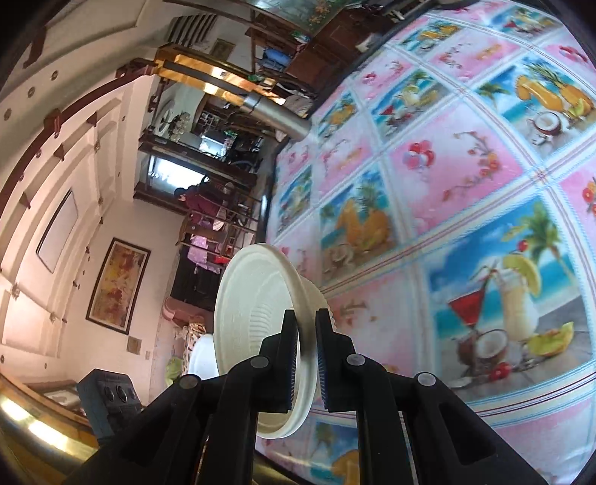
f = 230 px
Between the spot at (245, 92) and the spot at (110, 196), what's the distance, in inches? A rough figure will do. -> 140 inches
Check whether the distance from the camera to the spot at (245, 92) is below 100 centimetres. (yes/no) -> no
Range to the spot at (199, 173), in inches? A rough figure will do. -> 160 inches
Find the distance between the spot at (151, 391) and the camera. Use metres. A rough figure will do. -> 2.94 metres
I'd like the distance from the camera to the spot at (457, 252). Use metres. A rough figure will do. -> 0.15 metres
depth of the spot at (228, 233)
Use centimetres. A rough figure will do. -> 253 centimetres
